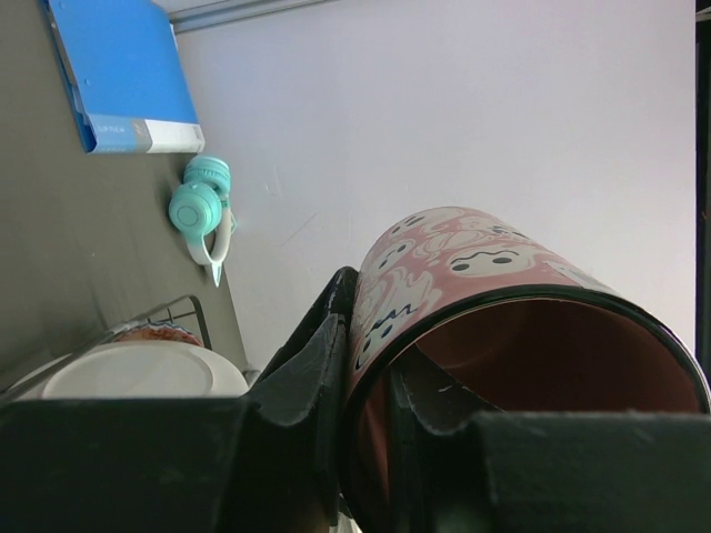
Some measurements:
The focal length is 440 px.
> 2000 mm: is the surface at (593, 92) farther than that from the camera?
No
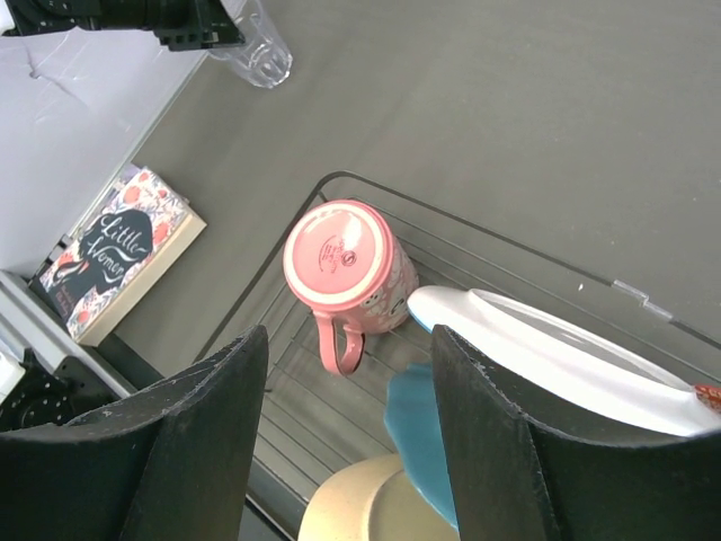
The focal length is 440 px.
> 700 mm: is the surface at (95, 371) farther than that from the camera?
No
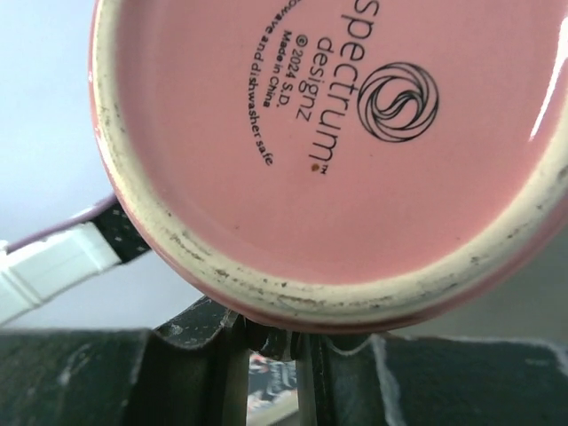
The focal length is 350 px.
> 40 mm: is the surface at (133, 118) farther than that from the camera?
Yes
